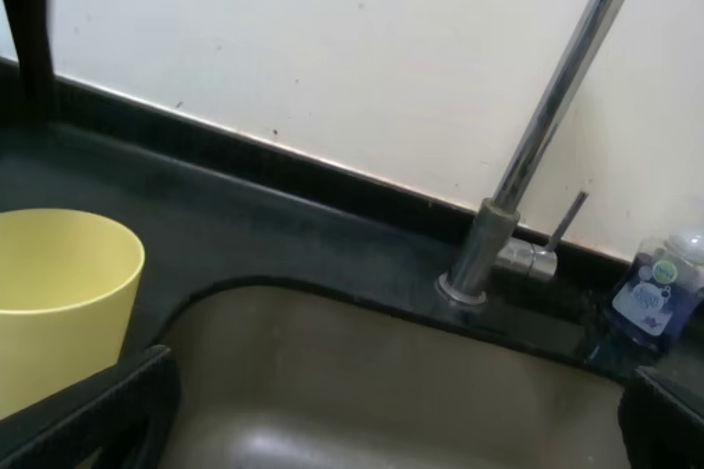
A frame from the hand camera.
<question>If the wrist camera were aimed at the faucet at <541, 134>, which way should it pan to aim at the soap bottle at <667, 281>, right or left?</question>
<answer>right</answer>
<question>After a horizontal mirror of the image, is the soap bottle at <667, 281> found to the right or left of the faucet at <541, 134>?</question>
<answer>left</answer>
